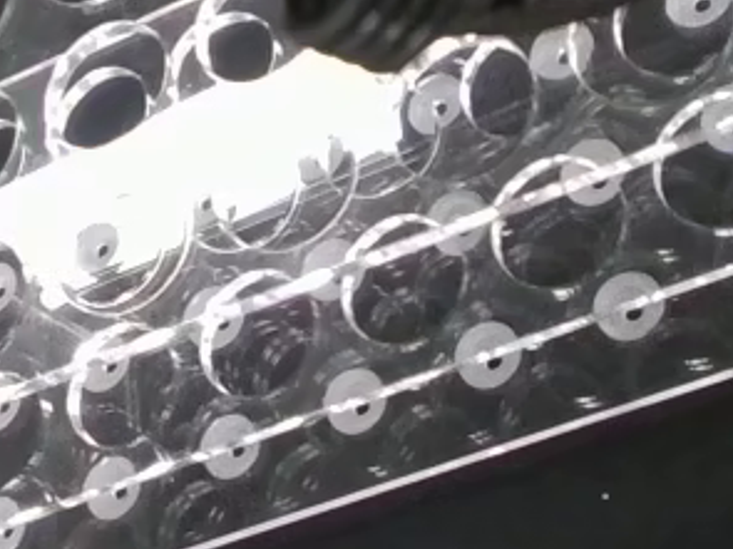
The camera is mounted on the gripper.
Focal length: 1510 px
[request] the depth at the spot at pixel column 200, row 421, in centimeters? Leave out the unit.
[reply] 25.4
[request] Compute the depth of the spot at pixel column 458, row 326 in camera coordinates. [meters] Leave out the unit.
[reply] 0.241
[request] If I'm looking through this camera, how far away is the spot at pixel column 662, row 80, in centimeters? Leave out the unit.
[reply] 21.1
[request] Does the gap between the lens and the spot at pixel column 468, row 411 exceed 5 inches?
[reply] yes
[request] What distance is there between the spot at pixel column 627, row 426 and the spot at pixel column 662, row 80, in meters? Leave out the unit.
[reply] 0.053
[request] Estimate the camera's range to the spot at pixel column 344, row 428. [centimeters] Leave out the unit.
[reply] 24.8
